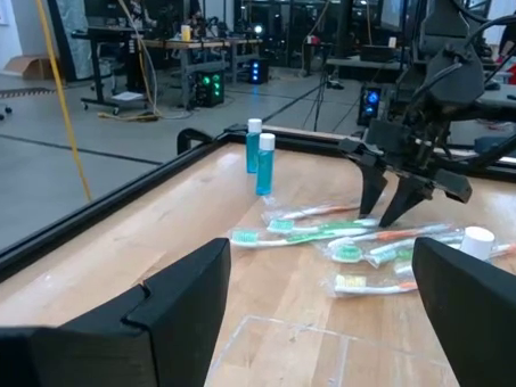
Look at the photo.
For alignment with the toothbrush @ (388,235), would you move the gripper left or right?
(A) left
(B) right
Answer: (B)
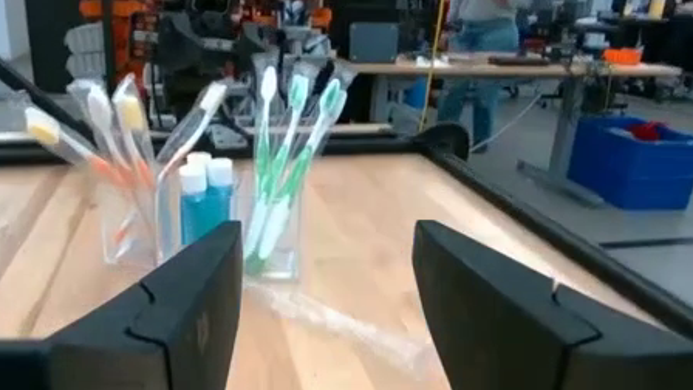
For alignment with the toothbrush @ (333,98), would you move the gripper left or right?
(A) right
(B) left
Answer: (A)
